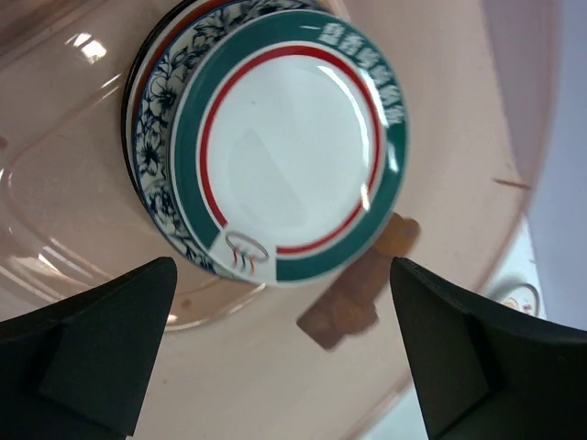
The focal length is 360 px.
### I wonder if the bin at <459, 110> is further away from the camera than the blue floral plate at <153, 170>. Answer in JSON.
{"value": true}

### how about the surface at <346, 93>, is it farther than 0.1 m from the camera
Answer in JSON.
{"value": true}

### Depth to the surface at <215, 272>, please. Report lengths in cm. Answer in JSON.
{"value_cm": 27}

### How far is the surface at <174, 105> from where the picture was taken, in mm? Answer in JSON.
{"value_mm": 225}

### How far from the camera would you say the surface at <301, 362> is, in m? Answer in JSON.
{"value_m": 0.41}

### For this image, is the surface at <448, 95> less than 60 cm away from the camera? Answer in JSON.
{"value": true}

